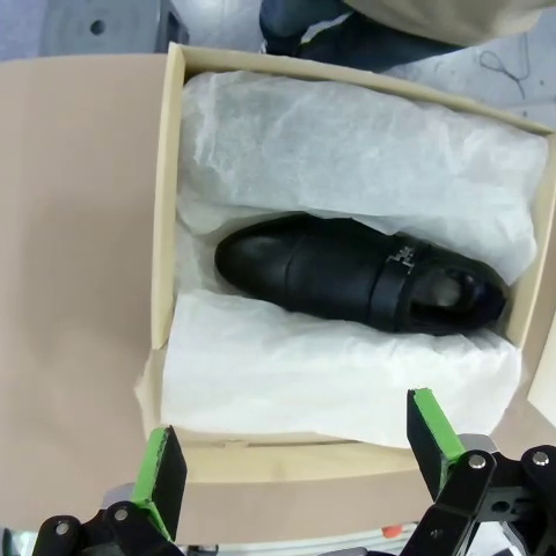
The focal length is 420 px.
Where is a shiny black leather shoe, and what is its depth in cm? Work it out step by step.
Position in the image: (336, 269)
Endpoints: (351, 320), (371, 228)
Apparent span = √((371 - 351)² + (320 - 228)²) = 94 px
Real span ≈ 7.9 cm
Distance = focal length × real span / apparent span = 420 × 7.9 / 94 = 35.3 cm
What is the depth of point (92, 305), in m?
0.393
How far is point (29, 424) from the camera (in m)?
0.424
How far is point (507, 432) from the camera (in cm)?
54.9
